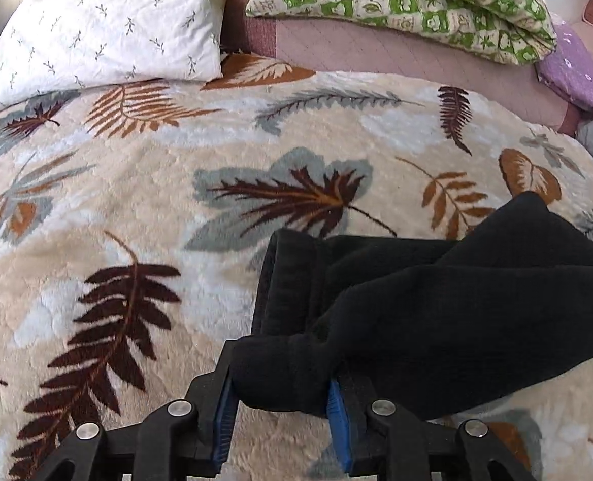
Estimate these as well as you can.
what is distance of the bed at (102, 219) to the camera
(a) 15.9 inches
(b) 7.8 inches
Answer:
b
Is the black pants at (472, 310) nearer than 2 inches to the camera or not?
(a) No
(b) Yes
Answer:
a
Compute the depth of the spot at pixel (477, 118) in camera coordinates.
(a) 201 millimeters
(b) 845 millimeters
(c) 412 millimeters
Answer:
c
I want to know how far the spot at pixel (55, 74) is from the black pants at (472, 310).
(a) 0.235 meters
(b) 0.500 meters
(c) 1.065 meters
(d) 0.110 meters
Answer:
b
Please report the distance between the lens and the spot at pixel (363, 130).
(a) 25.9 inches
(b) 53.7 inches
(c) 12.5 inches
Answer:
c
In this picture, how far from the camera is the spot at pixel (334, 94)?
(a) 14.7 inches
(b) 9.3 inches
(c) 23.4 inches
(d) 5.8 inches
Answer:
a
